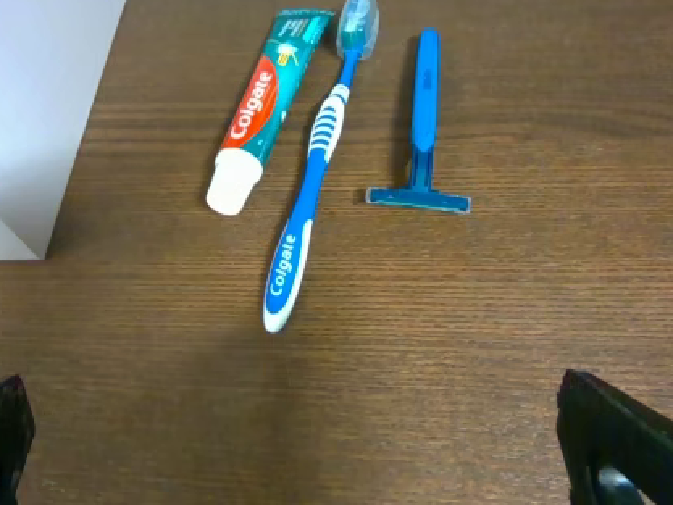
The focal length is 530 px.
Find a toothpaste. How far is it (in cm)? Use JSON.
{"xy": [302, 23], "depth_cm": 28.8}
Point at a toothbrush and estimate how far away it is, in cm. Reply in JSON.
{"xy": [359, 18], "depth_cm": 27.0}
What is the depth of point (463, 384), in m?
0.186
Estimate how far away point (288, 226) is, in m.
0.221
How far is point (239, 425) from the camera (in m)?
0.186
